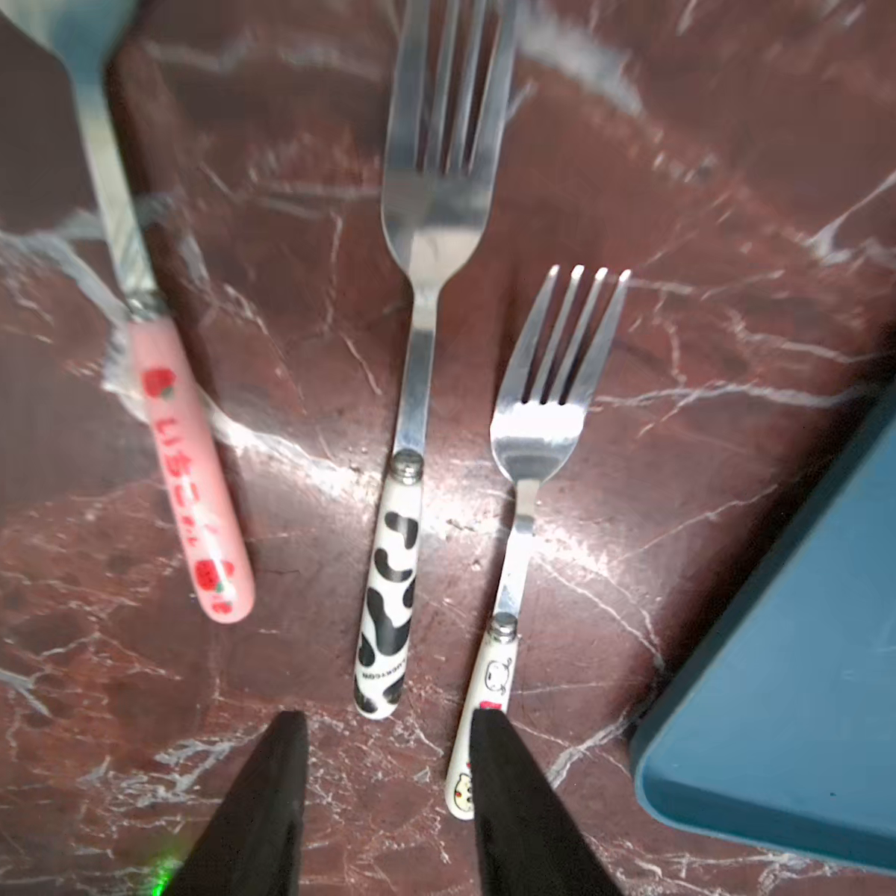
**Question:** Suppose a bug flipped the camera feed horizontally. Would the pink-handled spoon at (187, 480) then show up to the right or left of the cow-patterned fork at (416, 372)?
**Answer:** right

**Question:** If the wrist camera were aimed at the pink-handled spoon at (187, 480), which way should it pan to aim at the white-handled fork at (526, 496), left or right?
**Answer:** right

